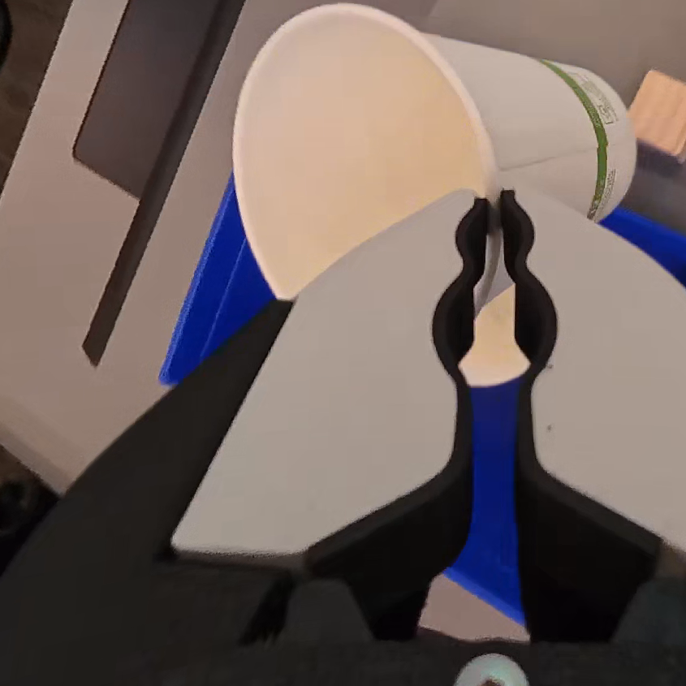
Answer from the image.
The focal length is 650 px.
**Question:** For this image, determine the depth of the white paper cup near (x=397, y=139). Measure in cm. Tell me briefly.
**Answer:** Along the camera's viewing axis, the white paper cup near (x=397, y=139) is 17.0 centimeters out.

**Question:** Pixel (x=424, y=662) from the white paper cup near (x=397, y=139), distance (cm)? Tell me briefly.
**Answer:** The 3D distance between pixel (x=424, y=662) and the white paper cup near (x=397, y=139) comes to 14.0 centimeters.

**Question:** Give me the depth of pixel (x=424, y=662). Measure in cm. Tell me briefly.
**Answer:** The z-distance from the camera to pixel (x=424, y=662) is 5.5 centimeters.

